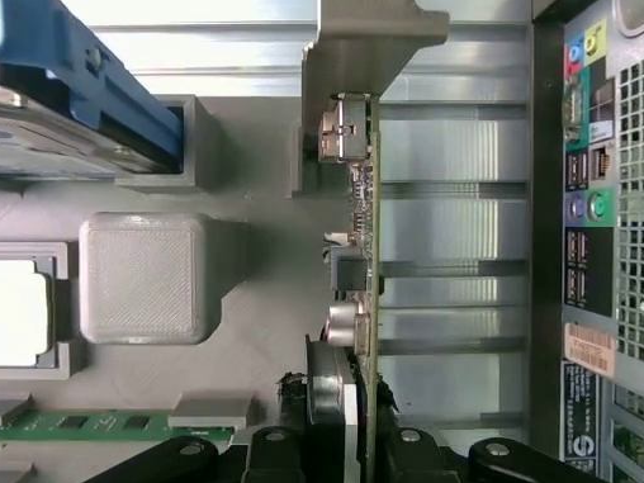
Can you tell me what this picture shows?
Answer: A black gripper holds a circuit board with a metal bracket upright over a grey surface with computer parts on it, beside a metal panel of computer ports.
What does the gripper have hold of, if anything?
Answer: It is holding a circuit board with a metal bracket at one end.
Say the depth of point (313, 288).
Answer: around 9.7 inches
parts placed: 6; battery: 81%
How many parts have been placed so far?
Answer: 6 parts have been placed so far.
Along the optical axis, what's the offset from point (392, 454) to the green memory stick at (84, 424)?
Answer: around 5.1 inches
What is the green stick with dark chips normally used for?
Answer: Computer memory
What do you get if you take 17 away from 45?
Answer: Taking 17 away from 45 leaves 28.
